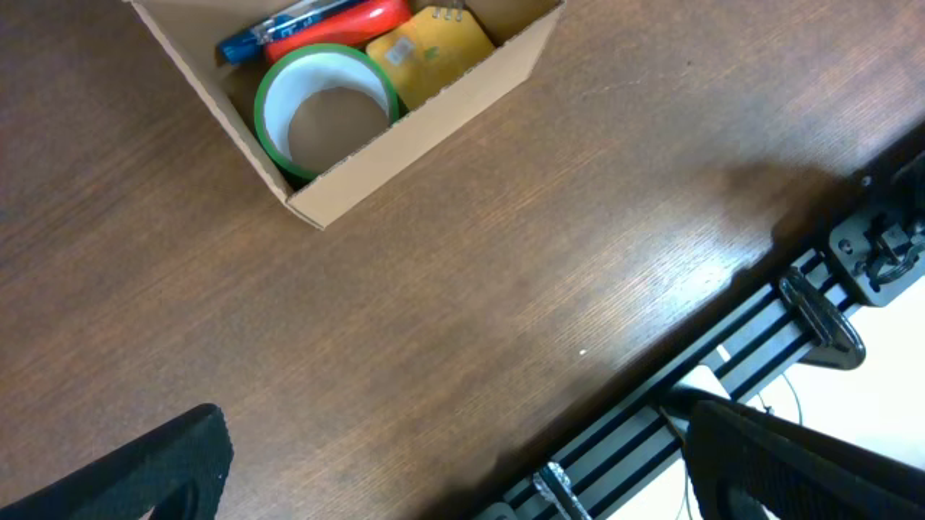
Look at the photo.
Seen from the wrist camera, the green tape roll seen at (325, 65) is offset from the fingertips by 9 centimeters left.
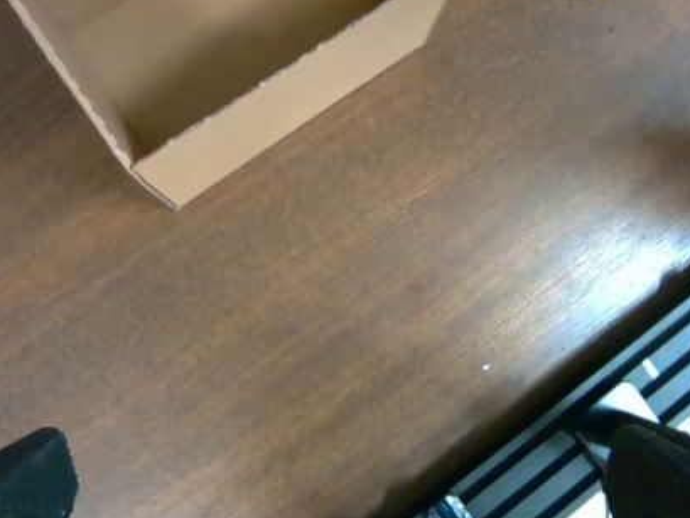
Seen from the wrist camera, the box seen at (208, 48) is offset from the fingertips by 9 centimeters left.
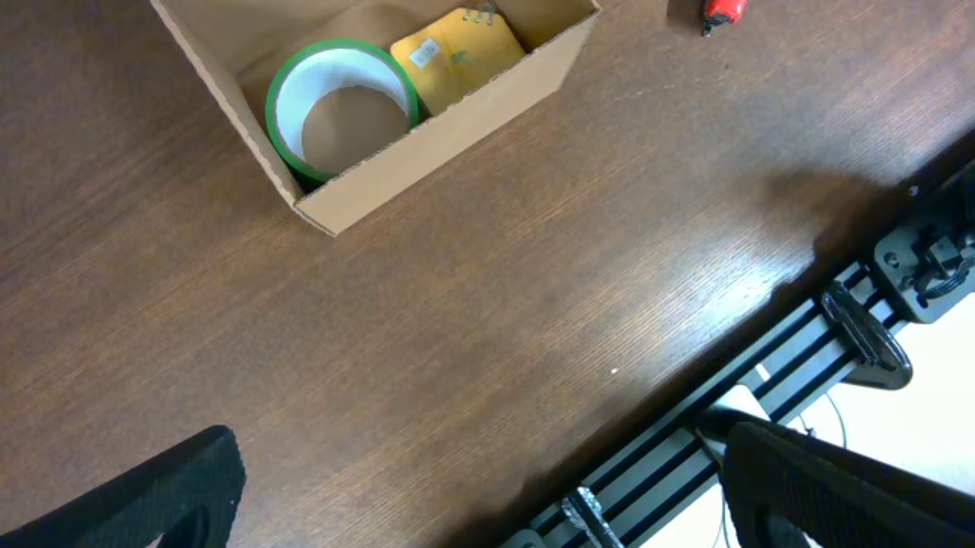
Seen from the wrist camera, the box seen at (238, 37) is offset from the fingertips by 16 centimeters left.
